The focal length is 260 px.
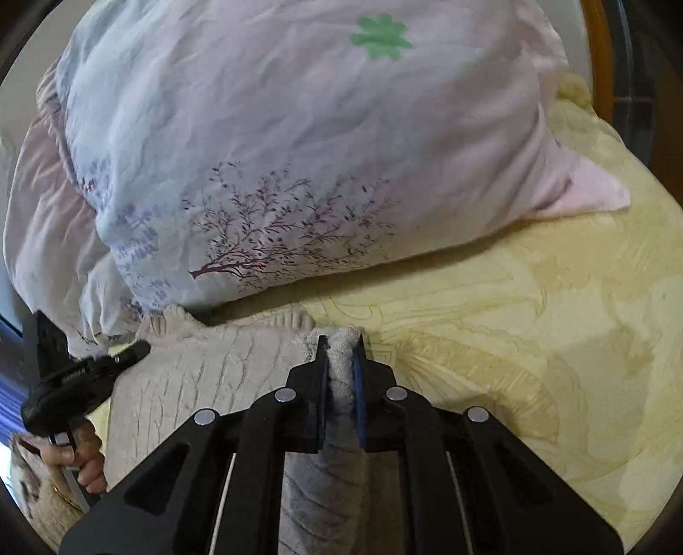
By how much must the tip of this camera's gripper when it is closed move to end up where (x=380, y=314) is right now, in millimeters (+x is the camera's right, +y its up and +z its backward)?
(23, 14, -30)

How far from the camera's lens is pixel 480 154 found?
10.3cm

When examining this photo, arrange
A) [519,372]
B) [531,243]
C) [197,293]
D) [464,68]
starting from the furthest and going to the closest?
[197,293]
[531,243]
[519,372]
[464,68]

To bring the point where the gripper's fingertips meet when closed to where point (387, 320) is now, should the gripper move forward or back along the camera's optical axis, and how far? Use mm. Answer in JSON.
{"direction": "forward", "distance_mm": 26}

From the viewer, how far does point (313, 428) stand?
0.224 ft

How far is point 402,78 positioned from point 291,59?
46mm

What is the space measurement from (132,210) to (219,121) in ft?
0.325

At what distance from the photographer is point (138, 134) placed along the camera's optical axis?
9.9 cm

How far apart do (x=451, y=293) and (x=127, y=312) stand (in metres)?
0.361

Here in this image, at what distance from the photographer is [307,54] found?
0.077 meters

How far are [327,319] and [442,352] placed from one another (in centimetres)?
7.8

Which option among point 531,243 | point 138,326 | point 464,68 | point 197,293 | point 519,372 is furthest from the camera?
point 138,326

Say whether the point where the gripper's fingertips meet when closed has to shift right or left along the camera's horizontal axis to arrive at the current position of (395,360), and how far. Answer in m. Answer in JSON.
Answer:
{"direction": "right", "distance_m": 0.029}

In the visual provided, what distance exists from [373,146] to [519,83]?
0.097m

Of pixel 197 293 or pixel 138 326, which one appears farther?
pixel 138 326

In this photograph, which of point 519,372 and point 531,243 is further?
point 531,243

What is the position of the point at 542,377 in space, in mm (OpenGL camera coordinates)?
(102, -51, -98)

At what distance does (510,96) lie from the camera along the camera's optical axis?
0.291ft

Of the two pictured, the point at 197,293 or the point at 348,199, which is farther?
the point at 197,293

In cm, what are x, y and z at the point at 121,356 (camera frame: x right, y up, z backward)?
(-21.4, -7.8, -18.2)

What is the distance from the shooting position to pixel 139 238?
15.2 centimetres

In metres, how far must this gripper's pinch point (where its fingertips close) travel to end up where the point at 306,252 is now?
0.056

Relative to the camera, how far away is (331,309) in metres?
0.177

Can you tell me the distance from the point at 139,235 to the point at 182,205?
63mm

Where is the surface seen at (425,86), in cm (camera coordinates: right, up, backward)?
(3.4, 7.7, -8.2)

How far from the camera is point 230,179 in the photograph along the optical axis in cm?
11.4

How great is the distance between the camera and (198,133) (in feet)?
0.325
